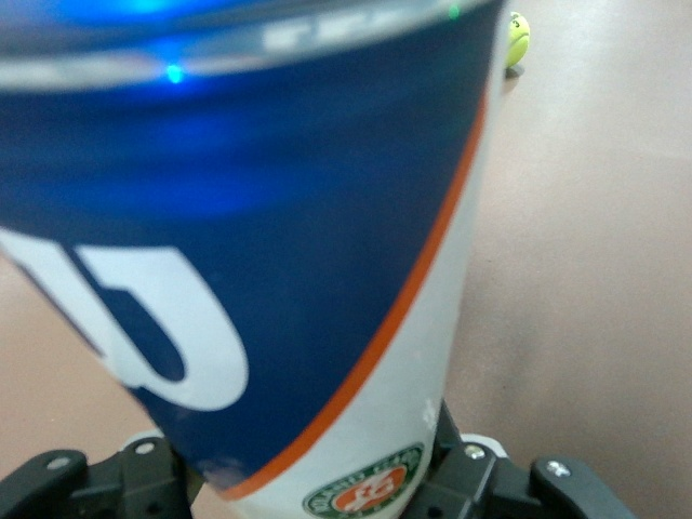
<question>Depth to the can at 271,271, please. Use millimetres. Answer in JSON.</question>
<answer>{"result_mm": 50}</answer>
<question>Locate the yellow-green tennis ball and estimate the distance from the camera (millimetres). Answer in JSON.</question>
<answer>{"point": [518, 41], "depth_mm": 508}</answer>
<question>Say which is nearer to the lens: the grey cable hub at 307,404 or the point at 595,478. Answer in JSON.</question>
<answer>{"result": null}</answer>
